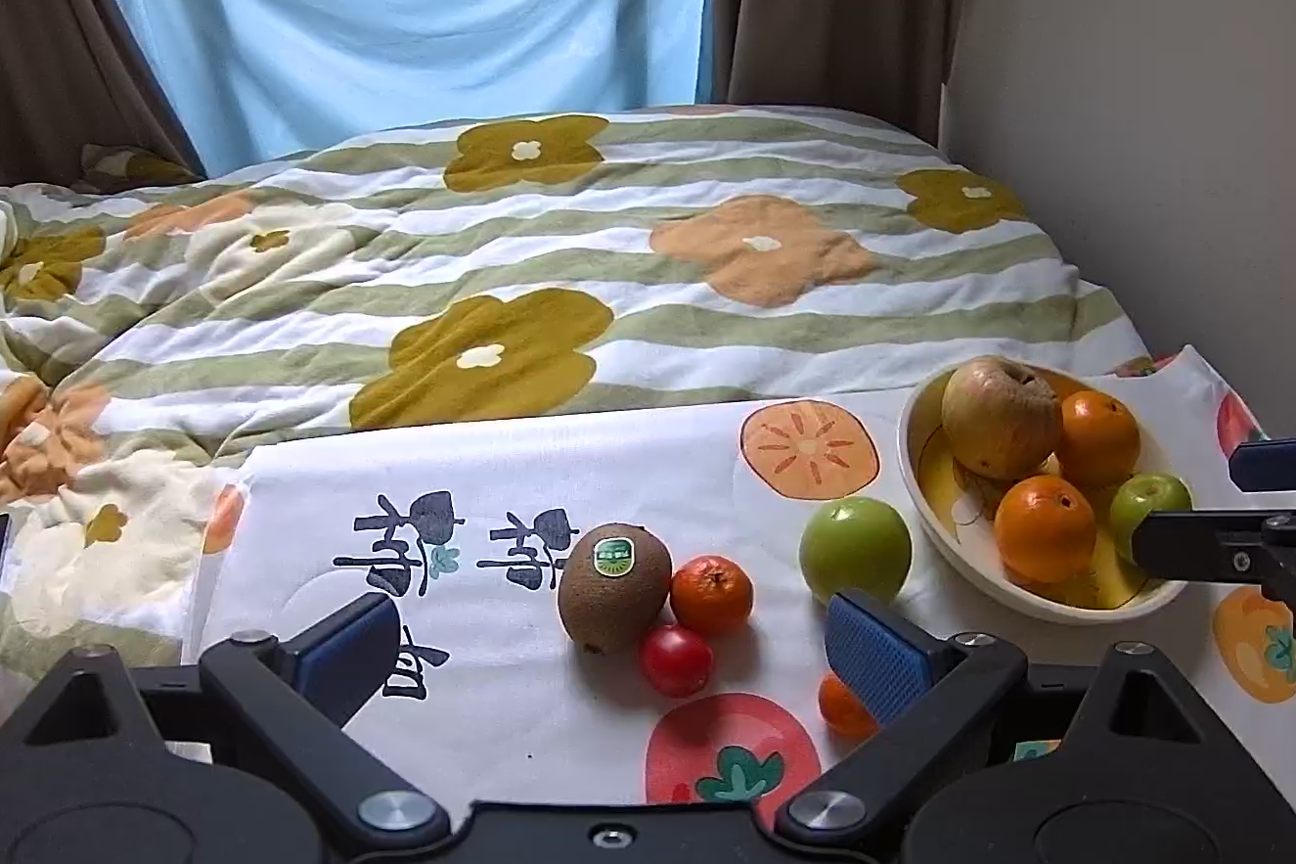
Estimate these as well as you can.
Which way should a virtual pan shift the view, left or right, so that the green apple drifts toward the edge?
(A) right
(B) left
B
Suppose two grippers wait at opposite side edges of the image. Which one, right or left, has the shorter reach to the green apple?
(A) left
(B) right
B
